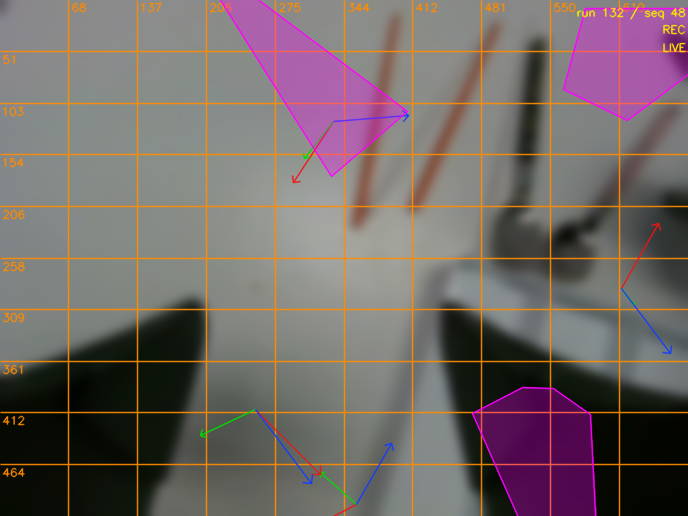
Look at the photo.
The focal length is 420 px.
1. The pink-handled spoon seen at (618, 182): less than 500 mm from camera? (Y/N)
Y
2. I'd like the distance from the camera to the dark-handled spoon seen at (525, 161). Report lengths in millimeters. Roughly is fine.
351 mm
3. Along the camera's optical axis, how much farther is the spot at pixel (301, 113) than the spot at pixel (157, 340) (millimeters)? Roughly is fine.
231 mm
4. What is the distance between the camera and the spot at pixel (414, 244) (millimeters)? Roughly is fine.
341 mm
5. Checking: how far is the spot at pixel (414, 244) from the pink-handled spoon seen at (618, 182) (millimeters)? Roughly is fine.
191 mm
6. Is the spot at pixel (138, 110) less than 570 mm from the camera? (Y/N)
Y
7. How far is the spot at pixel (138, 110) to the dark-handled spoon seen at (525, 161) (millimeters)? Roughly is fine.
315 mm
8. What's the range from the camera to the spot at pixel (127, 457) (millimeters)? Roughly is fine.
95 mm
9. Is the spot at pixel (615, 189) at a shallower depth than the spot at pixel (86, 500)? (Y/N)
N
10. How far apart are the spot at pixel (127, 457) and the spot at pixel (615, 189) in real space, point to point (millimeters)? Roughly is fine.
405 mm
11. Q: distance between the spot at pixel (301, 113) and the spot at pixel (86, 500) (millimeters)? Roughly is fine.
309 mm
